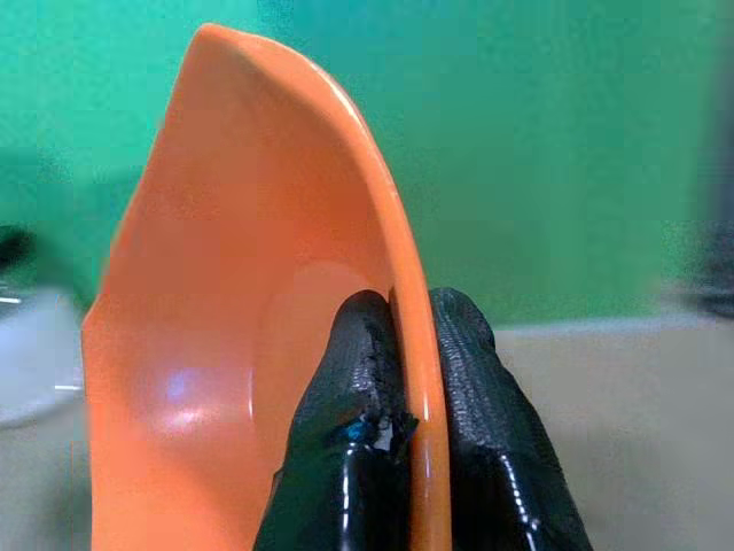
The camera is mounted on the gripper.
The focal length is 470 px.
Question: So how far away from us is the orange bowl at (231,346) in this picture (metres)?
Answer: 0.183

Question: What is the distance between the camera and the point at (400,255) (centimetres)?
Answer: 7.2

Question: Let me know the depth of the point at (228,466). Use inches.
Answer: 7.0

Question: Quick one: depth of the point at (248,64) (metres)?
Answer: 0.098

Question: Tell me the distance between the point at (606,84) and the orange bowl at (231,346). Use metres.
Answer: 0.269

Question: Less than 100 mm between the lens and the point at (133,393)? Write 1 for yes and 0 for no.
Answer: 0

